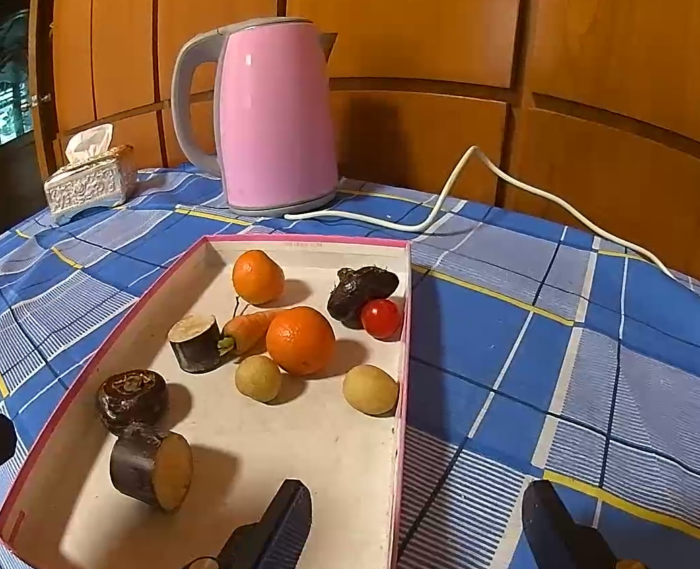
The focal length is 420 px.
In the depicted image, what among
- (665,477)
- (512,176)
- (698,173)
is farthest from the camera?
(512,176)

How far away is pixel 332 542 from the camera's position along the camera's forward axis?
0.497 feet

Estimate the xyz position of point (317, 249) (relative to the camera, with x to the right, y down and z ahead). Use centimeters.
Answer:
(-2.9, -3.1, 36.0)

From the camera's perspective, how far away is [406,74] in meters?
0.528

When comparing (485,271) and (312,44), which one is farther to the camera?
(312,44)

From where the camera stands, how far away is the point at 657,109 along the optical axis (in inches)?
14.19

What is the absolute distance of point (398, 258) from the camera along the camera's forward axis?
34.4 cm

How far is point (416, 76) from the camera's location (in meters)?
0.522

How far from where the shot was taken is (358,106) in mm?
590

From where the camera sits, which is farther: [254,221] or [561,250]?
[254,221]

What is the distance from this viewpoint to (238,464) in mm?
189

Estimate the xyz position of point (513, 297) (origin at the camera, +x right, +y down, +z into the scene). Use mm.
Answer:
(137, 8, 330)

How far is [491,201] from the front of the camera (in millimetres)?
538

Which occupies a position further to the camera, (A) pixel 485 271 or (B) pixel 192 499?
(A) pixel 485 271

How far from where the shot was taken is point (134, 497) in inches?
6.01

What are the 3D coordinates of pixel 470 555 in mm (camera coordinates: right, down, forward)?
(49, 114, 143)

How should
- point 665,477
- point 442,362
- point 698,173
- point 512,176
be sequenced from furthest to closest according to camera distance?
point 512,176 → point 698,173 → point 442,362 → point 665,477

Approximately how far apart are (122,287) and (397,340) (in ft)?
0.955

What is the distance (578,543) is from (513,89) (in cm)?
53.2

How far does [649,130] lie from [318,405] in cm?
48.2

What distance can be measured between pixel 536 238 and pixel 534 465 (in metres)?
0.316

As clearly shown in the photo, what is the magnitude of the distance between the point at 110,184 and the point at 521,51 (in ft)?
2.279

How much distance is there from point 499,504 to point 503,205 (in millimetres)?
453
